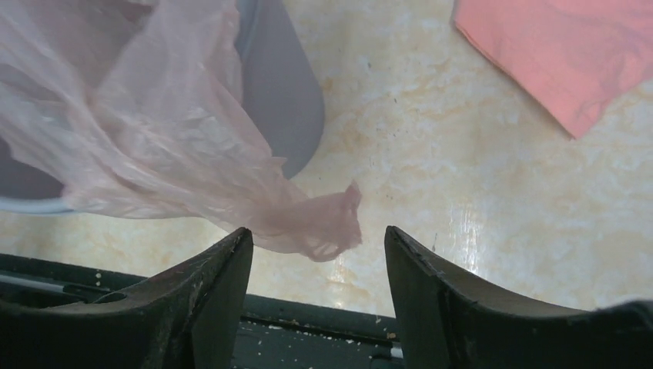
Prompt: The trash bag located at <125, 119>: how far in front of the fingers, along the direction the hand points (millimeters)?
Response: roughly 36 millimeters

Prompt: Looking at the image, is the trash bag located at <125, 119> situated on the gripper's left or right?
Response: left

